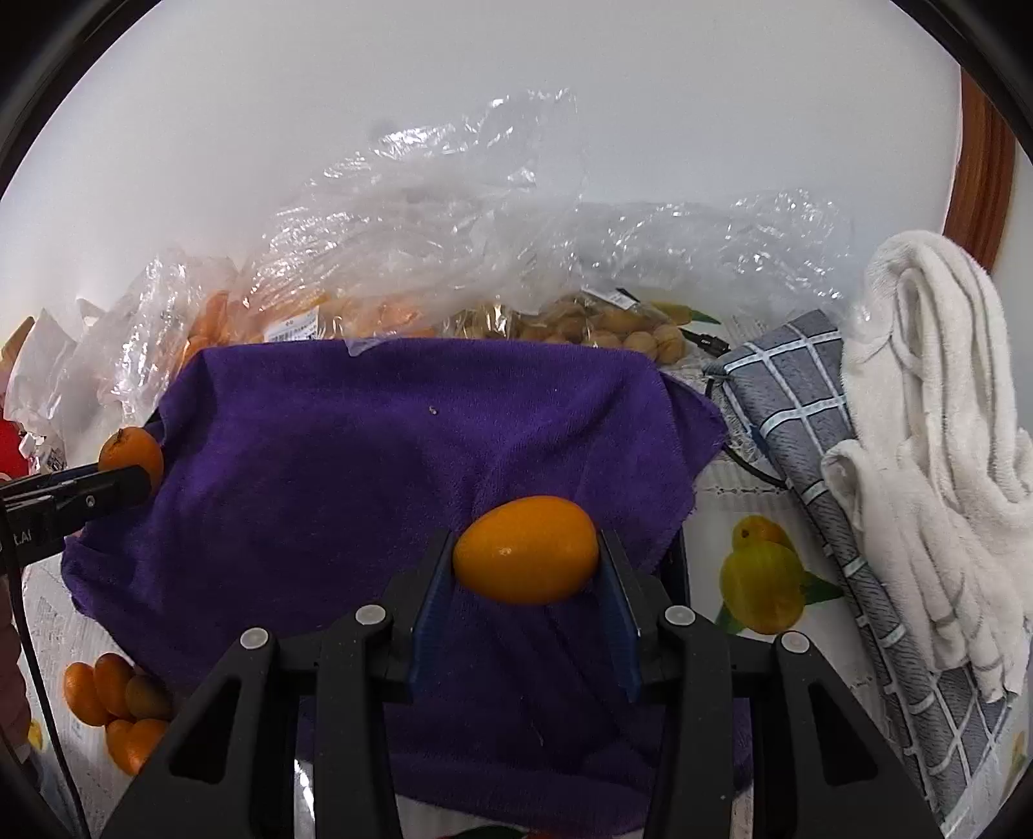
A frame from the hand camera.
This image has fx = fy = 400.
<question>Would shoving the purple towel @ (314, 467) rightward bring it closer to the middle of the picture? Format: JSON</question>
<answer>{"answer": "yes"}</answer>
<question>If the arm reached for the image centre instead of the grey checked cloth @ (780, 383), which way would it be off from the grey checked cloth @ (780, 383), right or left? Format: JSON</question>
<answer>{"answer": "left"}</answer>
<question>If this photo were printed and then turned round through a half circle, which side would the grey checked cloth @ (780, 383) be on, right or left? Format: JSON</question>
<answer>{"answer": "left"}</answer>
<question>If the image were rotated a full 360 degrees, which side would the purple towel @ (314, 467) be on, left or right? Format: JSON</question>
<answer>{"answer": "left"}</answer>
